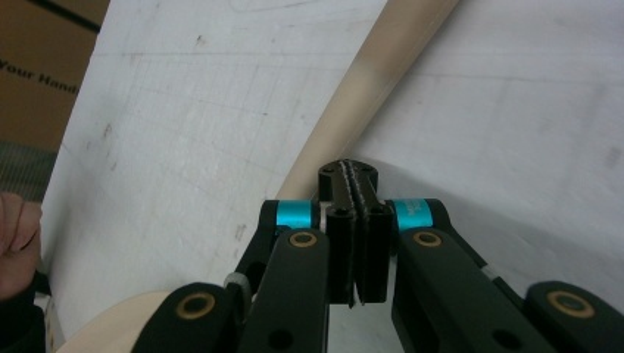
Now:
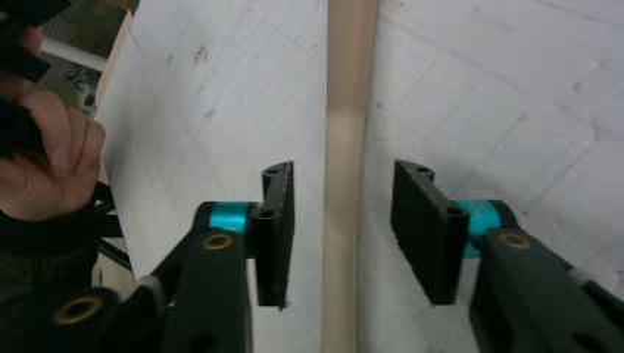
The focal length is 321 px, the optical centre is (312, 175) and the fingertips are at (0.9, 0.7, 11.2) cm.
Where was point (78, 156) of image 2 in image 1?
[13, 235]
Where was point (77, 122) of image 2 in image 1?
[10, 203]
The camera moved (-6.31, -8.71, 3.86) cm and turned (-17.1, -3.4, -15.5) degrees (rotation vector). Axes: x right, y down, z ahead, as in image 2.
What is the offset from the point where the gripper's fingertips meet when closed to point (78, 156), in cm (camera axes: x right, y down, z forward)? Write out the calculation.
Match in image 1: (13, 235)
Lens distortion: small
Without the rotation = (13, 235) rotated by (17.1, 3.4, 15.5) degrees = (47, 61)
Shift in y = 61 - 156 = -95 px
Pixels from centre = 61 - 175 = -114 px
Depth = (focal length * move down - pixels from centre * move ahead) / shift = (321 * (-8.71) - (-114) * 3.86) / (-95) = (-2795.91 - (-440.04)) / (-95) = -2355.87 / (-95) = 24.8 cm
Right of the camera = (x - centre x) * depth / focal length = (78 - 312) * 24.8 / 321 = -18.1 cm
Down from the camera = (y - centre y) * depth / focal length = (156 - 175) * 24.8 / 321 = -1.5 cm
Offset = (right, down, depth) - fingertips = (-18.1, -1.5, 24.8) - (0.9, 0.7, 11.2) = (-19.0, -2.2, 13.6) cm
If I closed now, would that point be between the fingertips? no
